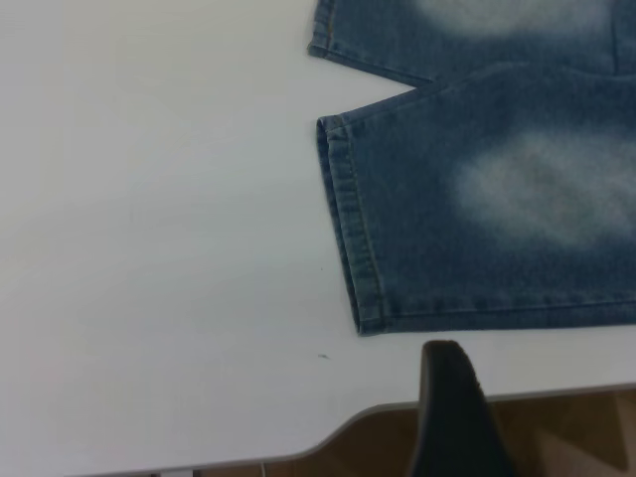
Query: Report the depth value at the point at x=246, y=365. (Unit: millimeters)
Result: It's 375 mm away.
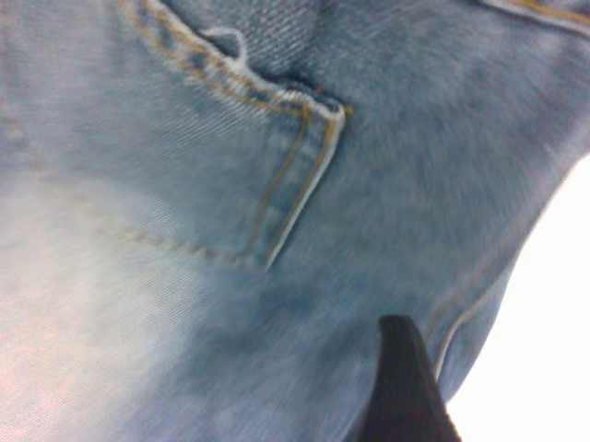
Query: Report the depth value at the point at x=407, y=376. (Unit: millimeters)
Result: It's 98 mm away.
